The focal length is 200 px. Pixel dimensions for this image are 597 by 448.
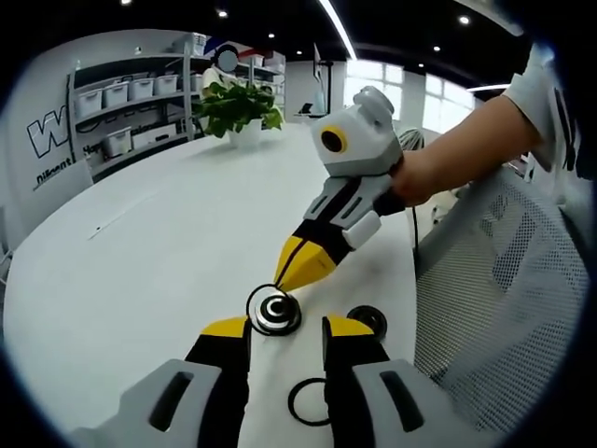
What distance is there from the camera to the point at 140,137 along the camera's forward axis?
5.300 ft

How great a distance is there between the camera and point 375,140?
13.9 centimetres

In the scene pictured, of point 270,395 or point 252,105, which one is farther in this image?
point 252,105

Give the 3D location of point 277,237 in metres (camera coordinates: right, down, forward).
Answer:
(-0.025, 0.014, 0.284)

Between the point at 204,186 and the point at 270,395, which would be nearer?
the point at 270,395

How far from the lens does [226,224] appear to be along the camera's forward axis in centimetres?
30.9

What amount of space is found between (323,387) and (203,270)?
189 mm

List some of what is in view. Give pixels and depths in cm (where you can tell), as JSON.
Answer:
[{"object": "mesh chair", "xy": [504, 308]}, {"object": "wheel", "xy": [272, 310], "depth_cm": 16.5}]

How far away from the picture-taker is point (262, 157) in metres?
0.644

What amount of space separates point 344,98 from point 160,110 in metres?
4.451

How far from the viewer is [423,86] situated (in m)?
3.324

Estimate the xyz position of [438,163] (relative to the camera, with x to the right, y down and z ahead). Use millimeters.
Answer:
(165, -73, 174)

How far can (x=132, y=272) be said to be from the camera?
0.681 feet

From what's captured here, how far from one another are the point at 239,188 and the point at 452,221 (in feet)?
1.371

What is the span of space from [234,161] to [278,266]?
1.787 ft

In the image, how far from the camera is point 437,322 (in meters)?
0.166

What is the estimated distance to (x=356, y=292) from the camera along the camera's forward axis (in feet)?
0.676

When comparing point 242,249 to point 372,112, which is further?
point 242,249
